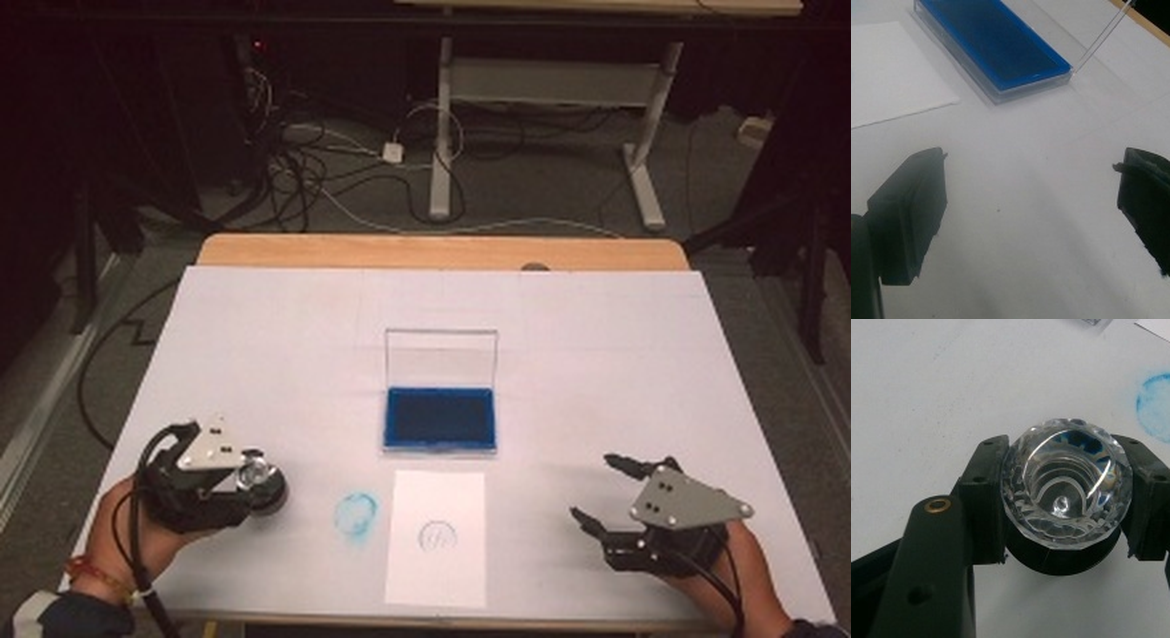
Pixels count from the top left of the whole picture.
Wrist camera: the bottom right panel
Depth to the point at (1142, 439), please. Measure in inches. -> 6.5 inches.
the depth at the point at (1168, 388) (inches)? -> 6.8 inches.
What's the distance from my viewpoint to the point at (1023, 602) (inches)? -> 6.0 inches.
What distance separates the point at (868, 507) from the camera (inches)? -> 7.4 inches.
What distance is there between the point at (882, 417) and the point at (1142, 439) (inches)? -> 6.8 inches.
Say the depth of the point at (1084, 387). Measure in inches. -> 7.3 inches.
